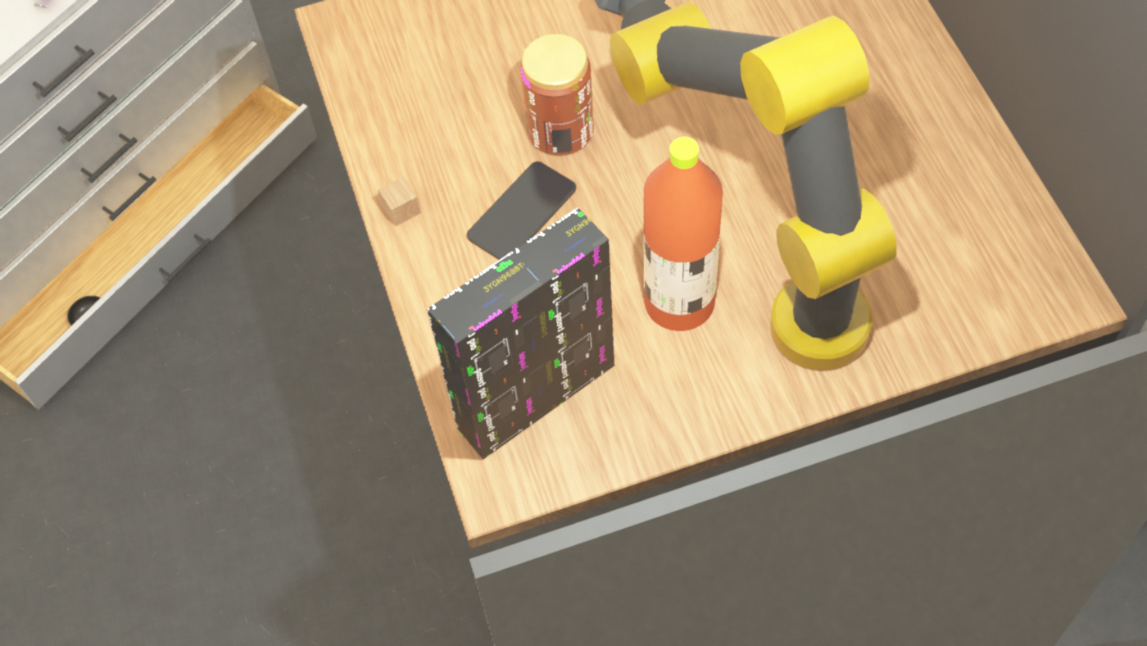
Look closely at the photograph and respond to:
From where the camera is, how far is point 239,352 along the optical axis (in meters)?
2.857

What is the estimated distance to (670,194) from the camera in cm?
160.4

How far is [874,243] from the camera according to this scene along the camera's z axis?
161.3 centimetres

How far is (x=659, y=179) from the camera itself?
1610 millimetres

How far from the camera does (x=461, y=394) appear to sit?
64.10 inches

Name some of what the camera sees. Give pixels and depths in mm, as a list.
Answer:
- phone (521, 210): 1911 mm
- cube (399, 201): 1890 mm

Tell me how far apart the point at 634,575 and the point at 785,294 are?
465 millimetres

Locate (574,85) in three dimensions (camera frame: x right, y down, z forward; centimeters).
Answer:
(0.2, -29.6, 185.2)

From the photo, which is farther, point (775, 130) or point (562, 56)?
point (562, 56)

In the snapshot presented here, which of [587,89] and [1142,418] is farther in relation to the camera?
[587,89]

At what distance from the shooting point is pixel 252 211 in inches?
119.10

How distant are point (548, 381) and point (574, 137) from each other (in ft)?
1.255

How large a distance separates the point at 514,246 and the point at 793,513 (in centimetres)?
56.9

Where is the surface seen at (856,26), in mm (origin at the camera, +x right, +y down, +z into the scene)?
(392, -410, 2051)

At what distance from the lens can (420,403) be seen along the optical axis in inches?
109.57

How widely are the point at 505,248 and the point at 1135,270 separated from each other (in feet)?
2.496

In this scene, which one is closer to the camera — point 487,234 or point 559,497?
point 559,497

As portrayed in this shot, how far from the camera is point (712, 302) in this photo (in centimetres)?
180.3
